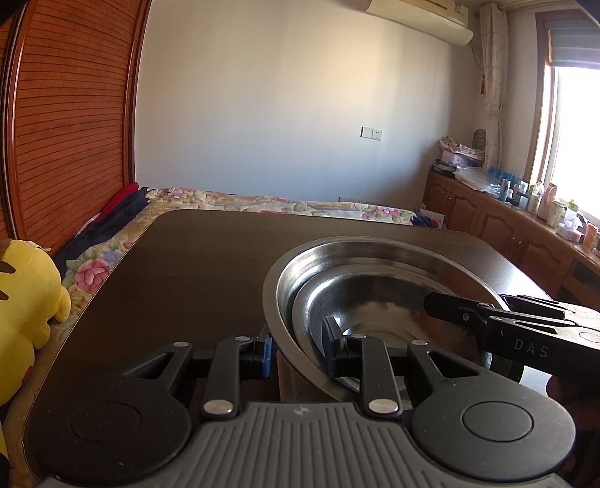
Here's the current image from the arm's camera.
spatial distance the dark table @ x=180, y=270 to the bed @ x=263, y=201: 115.3cm
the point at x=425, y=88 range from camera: 182.3cm
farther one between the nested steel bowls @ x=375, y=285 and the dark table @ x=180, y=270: The dark table
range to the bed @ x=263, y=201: 141.5cm
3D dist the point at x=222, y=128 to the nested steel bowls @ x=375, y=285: 205.4cm
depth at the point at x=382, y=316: 21.4cm
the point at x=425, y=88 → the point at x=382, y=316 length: 237.3cm
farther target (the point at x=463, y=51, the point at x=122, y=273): The point at x=463, y=51
